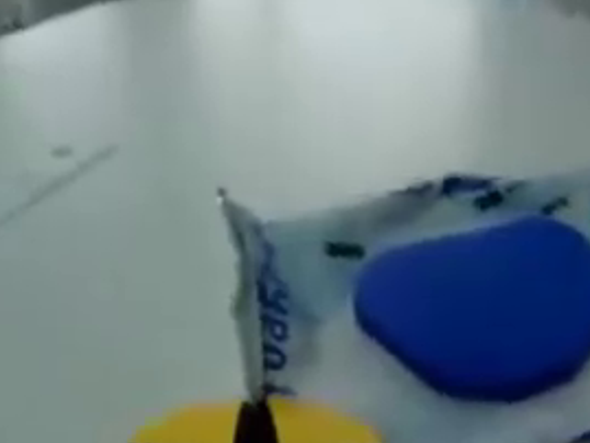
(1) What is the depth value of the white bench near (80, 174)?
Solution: 32.7 centimeters
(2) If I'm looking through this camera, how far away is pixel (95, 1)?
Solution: 205.6 centimeters
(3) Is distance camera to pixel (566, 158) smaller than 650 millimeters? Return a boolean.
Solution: true
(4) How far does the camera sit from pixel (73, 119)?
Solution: 41.1 centimeters
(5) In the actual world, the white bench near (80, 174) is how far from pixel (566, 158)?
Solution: 41.3 centimeters
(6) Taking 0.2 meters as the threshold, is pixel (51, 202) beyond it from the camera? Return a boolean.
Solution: true
